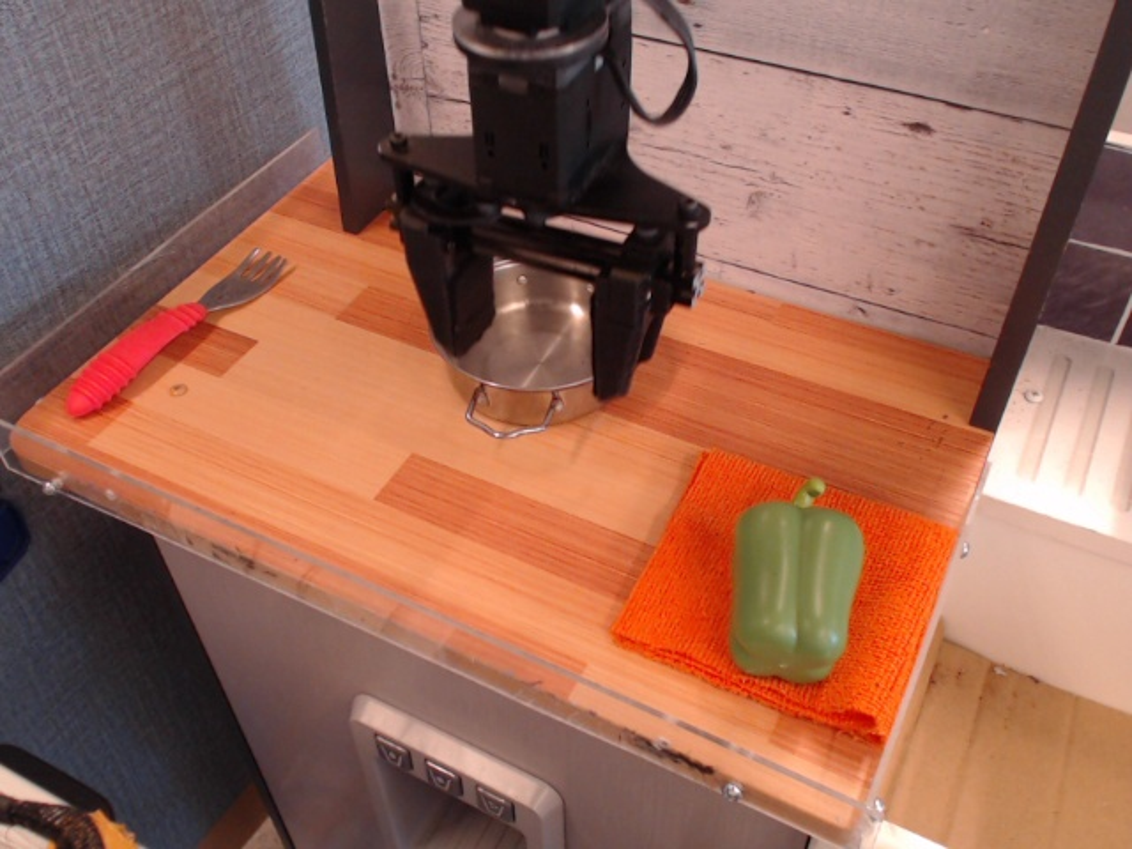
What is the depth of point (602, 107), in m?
0.29
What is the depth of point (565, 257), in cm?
31.0
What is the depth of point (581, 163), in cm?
29.0
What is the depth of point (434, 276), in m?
0.32
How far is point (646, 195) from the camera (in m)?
0.29
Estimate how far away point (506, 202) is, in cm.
29.4
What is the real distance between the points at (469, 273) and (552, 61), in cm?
9.3
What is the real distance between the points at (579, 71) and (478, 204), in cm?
6.9
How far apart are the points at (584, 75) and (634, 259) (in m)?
0.05
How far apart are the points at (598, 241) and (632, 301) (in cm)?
2.5
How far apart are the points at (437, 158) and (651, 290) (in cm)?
7.4
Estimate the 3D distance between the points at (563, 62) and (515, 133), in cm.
2.8
